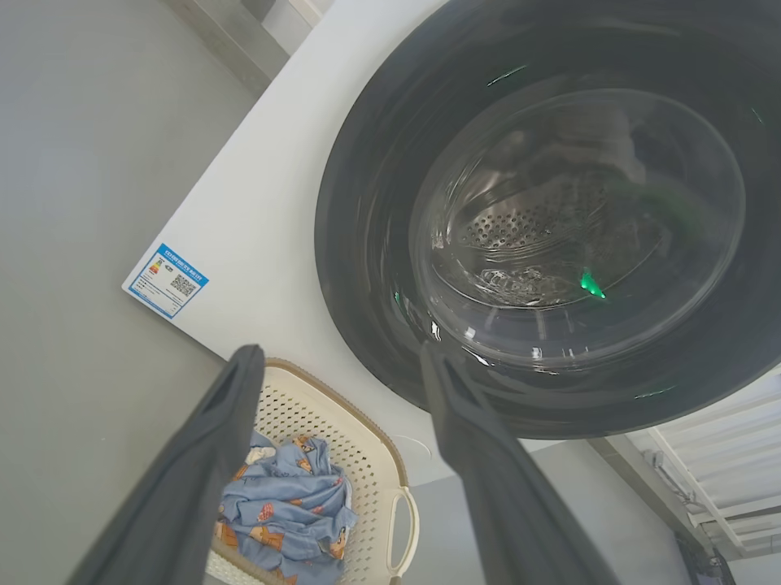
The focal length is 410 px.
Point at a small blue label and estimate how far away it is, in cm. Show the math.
Position in the image: (167, 283)
Opposite edges: (144, 265), (189, 301)
Size in the image = sqrt((189 - 144)^2 + (301 - 265)^2) = 58 px
Physical size ≈ 6.7 cm
Distance from the camera = focal length * physical size / size in the image = 410 * 6.7 / 58 = 47.4 cm
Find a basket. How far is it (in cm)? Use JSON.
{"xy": [301, 409], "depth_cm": 54.4}
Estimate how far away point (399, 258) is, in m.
0.410
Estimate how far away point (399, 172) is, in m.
0.343
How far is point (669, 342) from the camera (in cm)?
41.2
